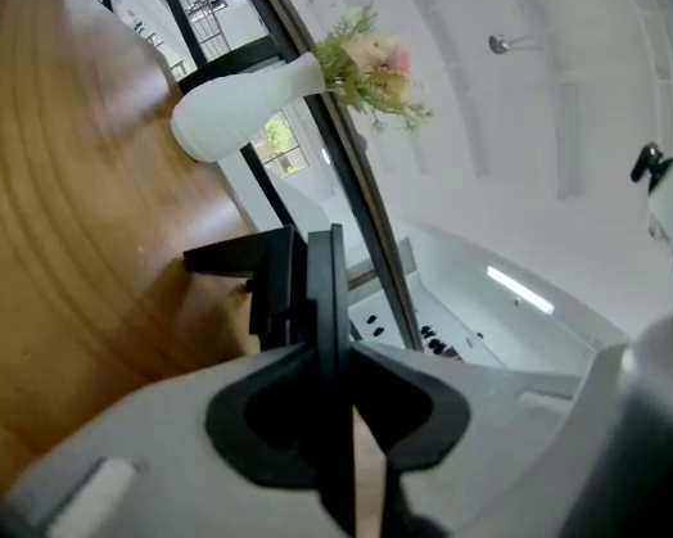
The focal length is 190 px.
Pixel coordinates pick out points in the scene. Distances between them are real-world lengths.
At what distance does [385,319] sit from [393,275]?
4308mm

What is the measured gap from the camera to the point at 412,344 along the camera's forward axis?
84.9cm

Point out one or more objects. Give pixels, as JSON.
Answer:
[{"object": "black handset", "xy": [323, 265]}]

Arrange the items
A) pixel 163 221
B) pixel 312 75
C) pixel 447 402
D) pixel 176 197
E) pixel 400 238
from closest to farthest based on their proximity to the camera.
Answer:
pixel 447 402, pixel 163 221, pixel 176 197, pixel 312 75, pixel 400 238

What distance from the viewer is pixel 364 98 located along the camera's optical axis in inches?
7.64

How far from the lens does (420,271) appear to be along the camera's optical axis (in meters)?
4.56

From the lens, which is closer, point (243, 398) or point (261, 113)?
point (243, 398)

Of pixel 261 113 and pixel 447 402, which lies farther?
pixel 261 113

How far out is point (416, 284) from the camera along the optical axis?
4.62m

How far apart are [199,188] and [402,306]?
71.0 cm

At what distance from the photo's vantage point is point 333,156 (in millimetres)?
412

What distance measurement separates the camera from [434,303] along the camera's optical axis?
4287 mm

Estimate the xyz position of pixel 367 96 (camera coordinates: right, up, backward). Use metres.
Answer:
(0.044, 0.217, -0.191)

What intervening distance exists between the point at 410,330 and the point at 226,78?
92.7 cm

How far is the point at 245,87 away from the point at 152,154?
144mm

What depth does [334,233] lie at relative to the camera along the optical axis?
4.45 inches

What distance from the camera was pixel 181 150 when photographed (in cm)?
17.3

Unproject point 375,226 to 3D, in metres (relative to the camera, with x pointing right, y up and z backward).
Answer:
(0.110, 0.117, -0.525)
